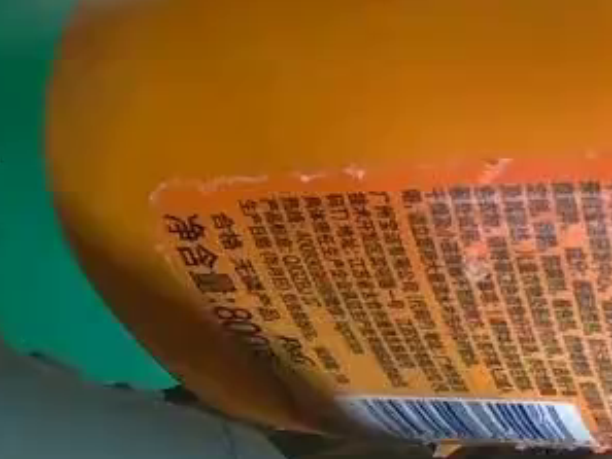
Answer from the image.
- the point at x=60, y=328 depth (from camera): 32.6 cm
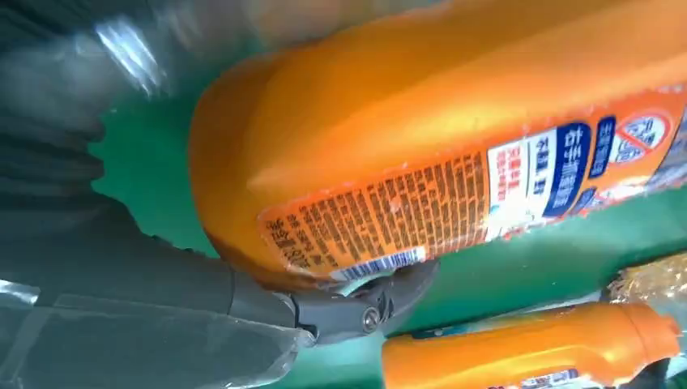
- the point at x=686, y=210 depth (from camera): 22.5 cm
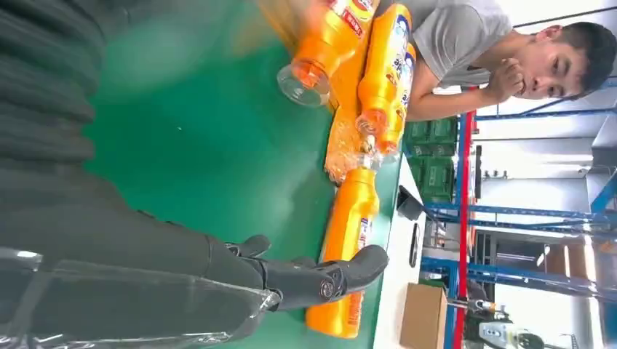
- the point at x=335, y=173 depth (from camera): 53.2 cm
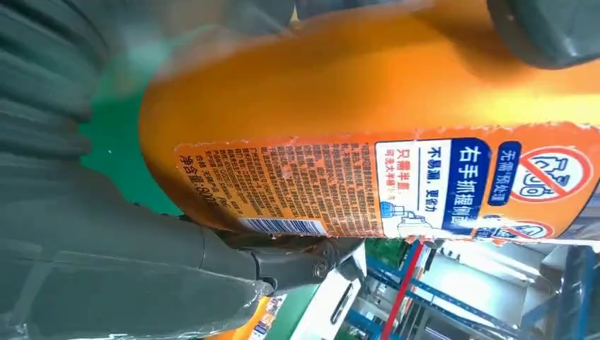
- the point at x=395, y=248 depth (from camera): 260.4 cm
